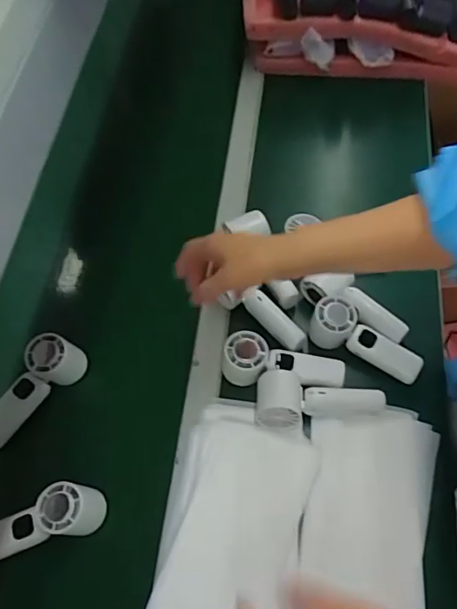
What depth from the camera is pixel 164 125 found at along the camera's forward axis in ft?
2.938

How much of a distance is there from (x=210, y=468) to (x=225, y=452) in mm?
25

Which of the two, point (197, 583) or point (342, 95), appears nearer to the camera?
point (197, 583)

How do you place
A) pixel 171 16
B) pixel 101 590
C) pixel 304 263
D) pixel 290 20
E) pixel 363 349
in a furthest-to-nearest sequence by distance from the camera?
pixel 290 20
pixel 171 16
pixel 363 349
pixel 101 590
pixel 304 263

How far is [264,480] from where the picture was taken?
55.5 centimetres

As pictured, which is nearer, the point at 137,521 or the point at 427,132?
the point at 137,521

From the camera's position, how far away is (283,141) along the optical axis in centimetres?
92.6

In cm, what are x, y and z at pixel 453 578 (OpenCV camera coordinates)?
(30.4, 37.1, 58.8)

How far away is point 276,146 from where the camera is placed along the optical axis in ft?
3.035

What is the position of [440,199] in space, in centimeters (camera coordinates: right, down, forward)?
(17.3, -8.4, 38.9)

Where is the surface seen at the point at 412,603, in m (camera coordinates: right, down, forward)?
(0.196, 0.320, 0.465)

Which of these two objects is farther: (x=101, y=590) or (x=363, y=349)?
(x=363, y=349)

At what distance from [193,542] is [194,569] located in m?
0.028

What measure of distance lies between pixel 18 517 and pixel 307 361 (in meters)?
0.379

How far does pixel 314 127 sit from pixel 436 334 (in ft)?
1.636

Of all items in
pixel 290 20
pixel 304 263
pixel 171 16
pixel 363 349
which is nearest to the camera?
pixel 304 263

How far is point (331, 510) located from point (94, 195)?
2.310 feet

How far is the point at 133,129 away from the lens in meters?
0.893

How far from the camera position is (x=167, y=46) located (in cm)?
78.6

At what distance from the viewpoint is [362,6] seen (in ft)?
2.764

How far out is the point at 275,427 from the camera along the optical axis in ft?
1.901

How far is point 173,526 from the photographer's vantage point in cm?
53.9

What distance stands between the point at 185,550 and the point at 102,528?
102 mm
